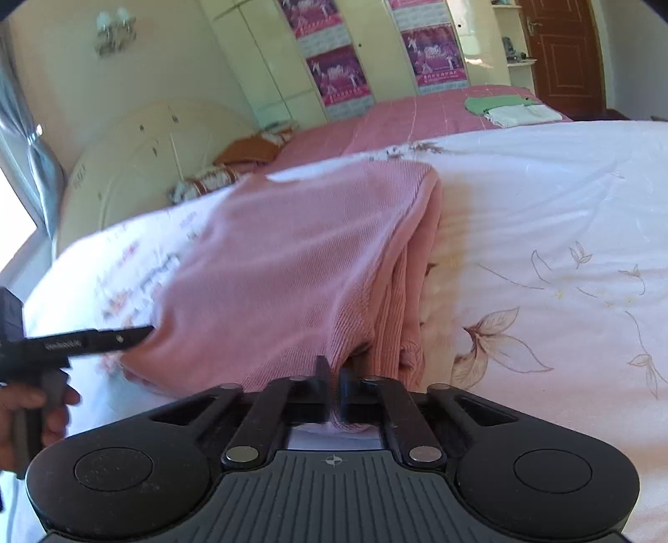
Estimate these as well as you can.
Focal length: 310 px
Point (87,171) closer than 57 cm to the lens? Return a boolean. False
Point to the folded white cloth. (522,115)
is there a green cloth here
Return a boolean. True
